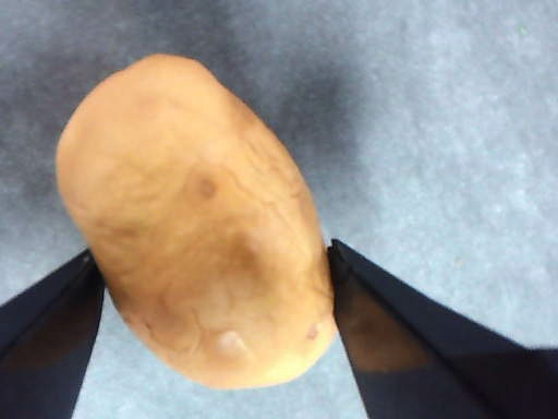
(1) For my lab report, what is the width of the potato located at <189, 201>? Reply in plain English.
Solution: To fit around the potato located at <189, 201>, the fingers should spread 5.1 centimetres.
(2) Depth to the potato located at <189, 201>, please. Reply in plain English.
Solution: The estimated depth of the potato located at <189, 201> from the camera is 10.2 centimetres.
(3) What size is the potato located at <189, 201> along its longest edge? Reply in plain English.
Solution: The estimate for the length of the potato located at <189, 201> is 7.8 centimetres.
